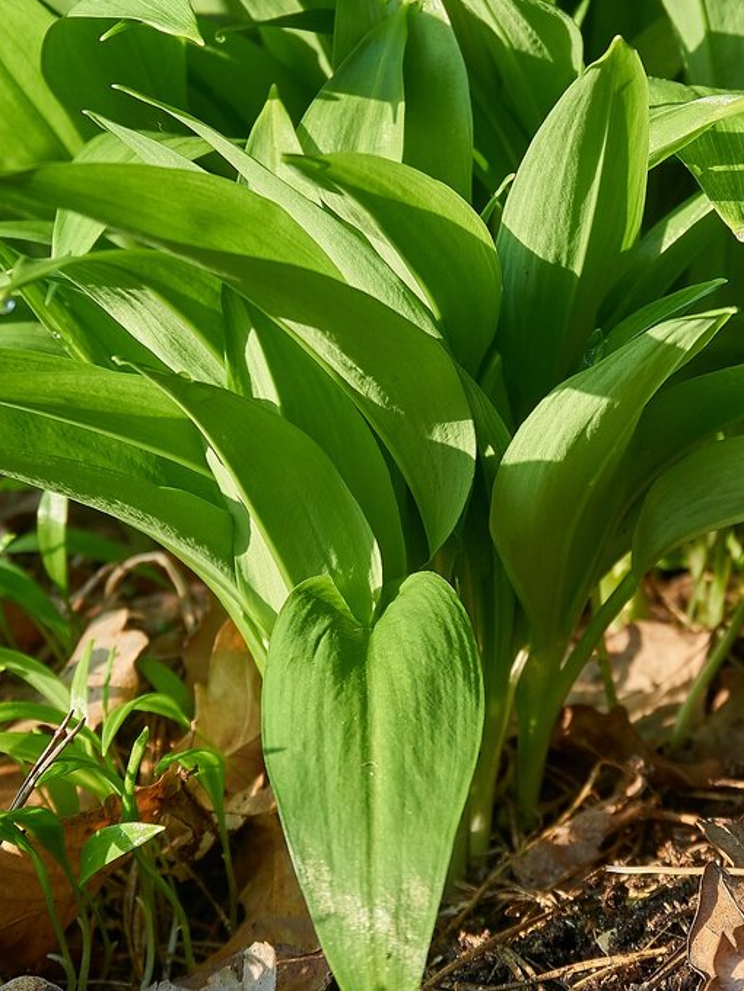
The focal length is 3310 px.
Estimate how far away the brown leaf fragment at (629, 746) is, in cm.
100.8
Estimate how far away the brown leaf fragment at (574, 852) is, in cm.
96.8
